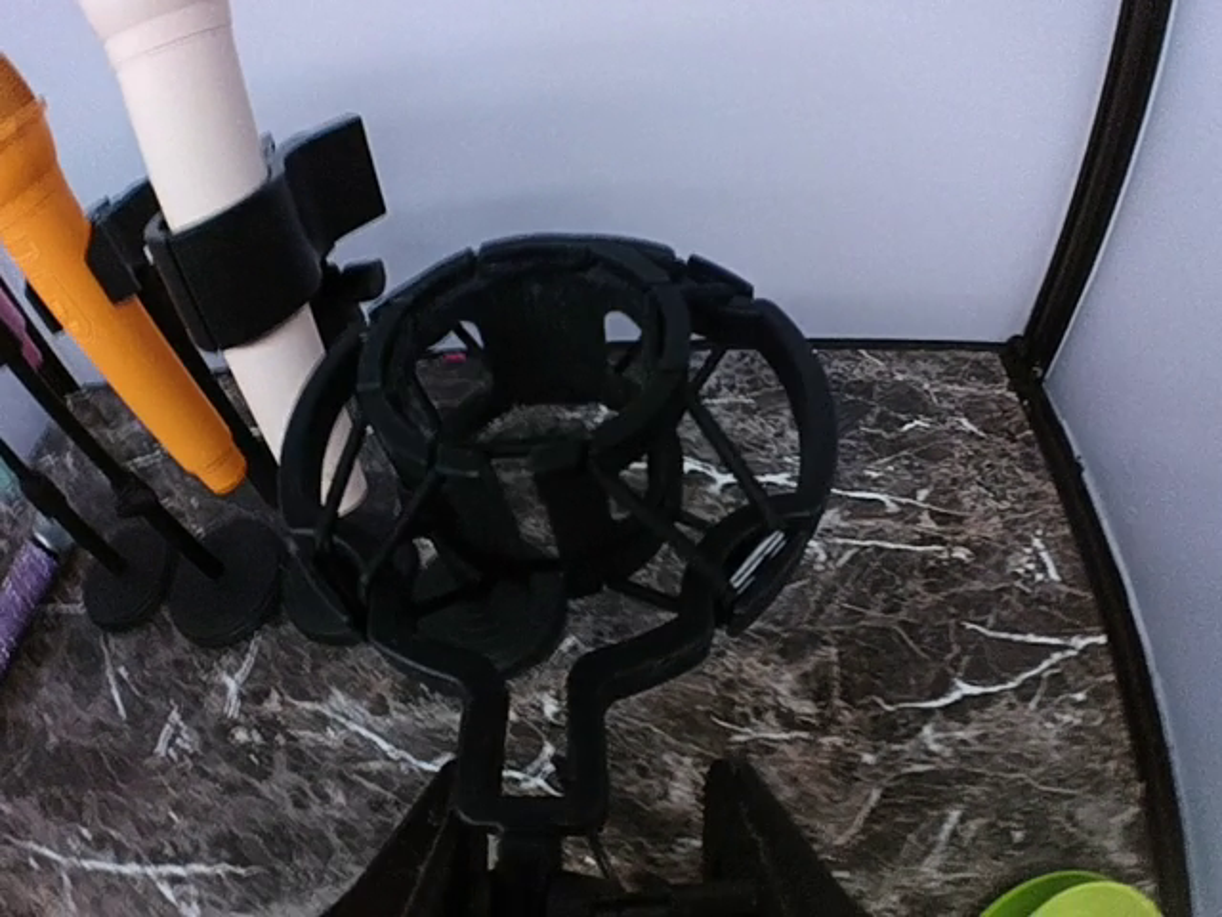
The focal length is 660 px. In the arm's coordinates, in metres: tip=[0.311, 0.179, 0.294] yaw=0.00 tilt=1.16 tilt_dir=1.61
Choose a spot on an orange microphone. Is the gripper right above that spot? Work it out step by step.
Orange microphone: pixel (44, 228)
Going straight down, the gripper lands at: (648, 889)
Error right in the picture ≈ -0.197 m
Error up in the picture ≈ 0.154 m
Picture right, in the arm's axes = (cos(yaw), sin(yaw)) = (cos(0.00), sin(0.00)) = (1.000, 0.000)
Picture up, in the arm's axes = (-sin(yaw), cos(yaw)) = (0.000, 1.000)
Move = error right × picture right + error up × picture up = -0.197 × (1.000, 0.000) + 0.154 × (0.000, 1.000) = (-0.197, 0.154) m
New position = tip + move = (0.311, 0.179) + (-0.197, 0.154) = (0.114, 0.333) m
Distance to move = √((-0.197)² + 0.154²) = 0.250 m
Lined up (within 0.02 m)? 0.250 ≥ 0.02, so no
